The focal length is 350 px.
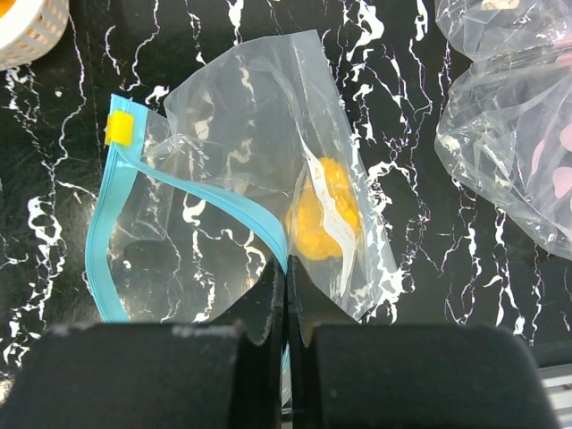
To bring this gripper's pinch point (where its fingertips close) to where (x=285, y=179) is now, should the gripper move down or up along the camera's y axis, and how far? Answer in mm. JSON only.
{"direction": "up", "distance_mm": 56}

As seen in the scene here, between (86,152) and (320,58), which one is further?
(320,58)

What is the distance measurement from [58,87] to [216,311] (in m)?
0.24

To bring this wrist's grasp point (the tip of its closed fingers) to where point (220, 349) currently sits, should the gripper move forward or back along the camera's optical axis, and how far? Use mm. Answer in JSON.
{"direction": "back", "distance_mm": 116}

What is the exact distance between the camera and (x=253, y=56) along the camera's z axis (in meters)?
0.32

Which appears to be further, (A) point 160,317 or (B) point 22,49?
(A) point 160,317

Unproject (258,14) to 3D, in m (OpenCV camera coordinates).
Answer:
(-0.028, -0.184, 0.314)

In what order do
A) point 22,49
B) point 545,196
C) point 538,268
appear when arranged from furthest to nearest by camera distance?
point 538,268 → point 545,196 → point 22,49

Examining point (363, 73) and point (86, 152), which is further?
point (363, 73)

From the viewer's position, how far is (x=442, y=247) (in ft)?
1.20

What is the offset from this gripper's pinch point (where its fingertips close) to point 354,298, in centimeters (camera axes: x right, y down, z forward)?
(6.8, 6.2, 20.6)

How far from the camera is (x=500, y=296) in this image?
38.2 cm

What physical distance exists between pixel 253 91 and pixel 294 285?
0.824ft

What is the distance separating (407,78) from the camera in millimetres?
341

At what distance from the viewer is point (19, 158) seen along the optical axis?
0.966 ft

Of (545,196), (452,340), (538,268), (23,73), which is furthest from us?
(538,268)

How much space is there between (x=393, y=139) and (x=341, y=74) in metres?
0.08

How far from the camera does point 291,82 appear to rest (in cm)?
32.1

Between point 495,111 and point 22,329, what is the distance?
1.442ft

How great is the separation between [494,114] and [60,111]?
35.7cm

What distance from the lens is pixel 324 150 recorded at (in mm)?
329

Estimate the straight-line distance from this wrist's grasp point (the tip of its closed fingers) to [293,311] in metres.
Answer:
0.06

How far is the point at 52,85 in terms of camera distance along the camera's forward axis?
0.961 feet

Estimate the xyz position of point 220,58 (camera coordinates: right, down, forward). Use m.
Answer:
(-0.062, -0.143, 0.312)

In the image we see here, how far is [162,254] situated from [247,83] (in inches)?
6.83

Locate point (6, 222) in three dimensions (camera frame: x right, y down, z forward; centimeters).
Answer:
(-24.4, 0.3, 29.8)

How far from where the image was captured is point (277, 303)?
0.310 ft
